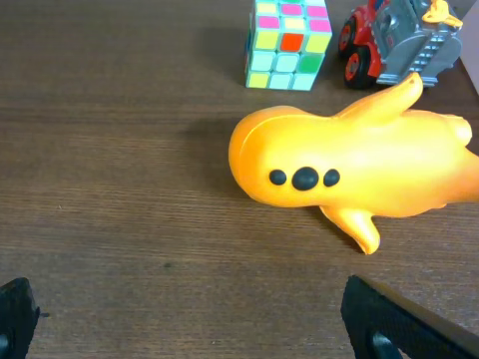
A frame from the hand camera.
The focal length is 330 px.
Would advancing the gripper 10 cm along its pointing direction leave the fingertips short of the point level with the small toy truck?
A: Yes
B: No
A
Sideways direction to move the gripper away from the coloured puzzle cube located at <288, 42>?
A: right
B: left
B
In the photo, is the coloured puzzle cube located at <288, 42> right or left of the small toy truck?
A: left
B: right
A
robot gripper, avoid the coloured puzzle cube located at <288, 42>: which vertical image direction?
A: up
B: down
B
